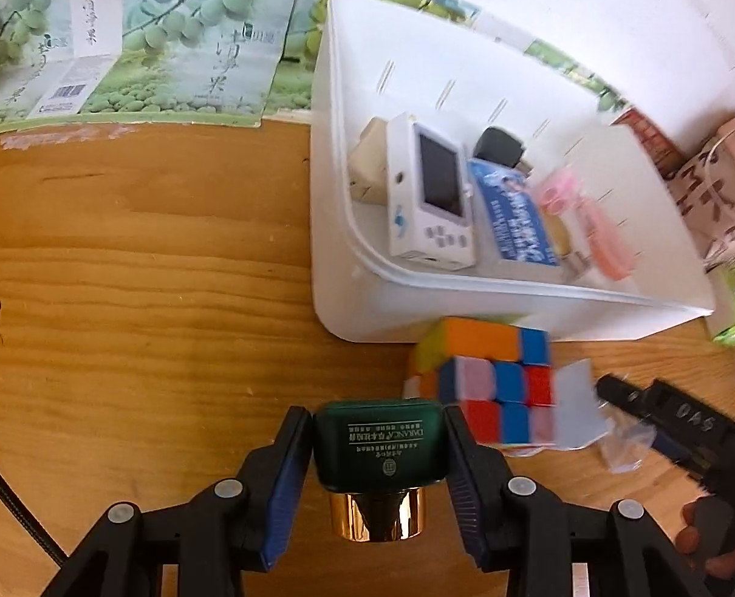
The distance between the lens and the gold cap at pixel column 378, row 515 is 91 mm.
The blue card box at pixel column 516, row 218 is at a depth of 225 mm.
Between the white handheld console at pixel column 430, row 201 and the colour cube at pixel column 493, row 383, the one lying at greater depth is the white handheld console.
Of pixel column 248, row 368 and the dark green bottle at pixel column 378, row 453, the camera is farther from pixel column 248, row 368.
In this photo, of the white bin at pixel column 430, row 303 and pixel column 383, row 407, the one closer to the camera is pixel column 383, row 407.
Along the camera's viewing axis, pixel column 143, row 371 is 151 mm out.
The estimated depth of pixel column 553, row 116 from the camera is 317 mm.
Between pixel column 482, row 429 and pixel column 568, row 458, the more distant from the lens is pixel column 568, row 458.
